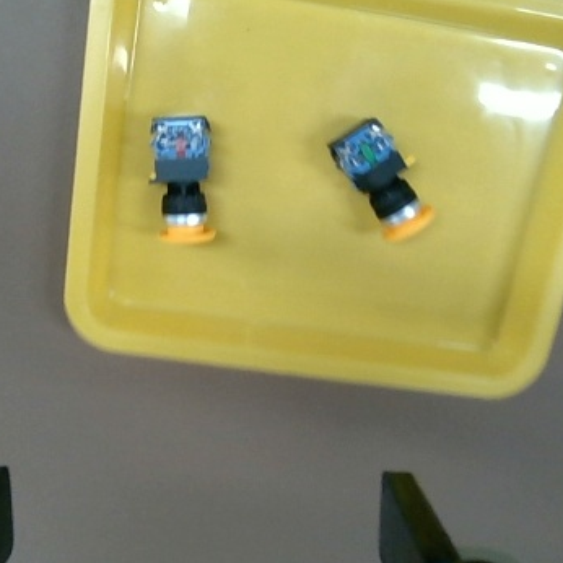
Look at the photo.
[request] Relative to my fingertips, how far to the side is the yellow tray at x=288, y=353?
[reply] Right 4.5 centimetres
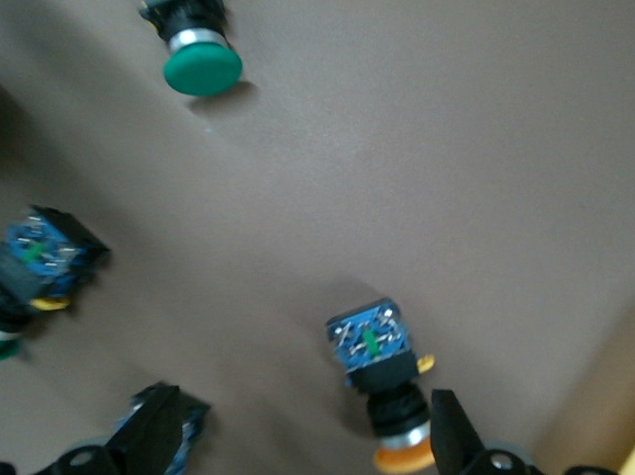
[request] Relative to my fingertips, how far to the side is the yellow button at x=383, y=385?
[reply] Right 3.2 centimetres
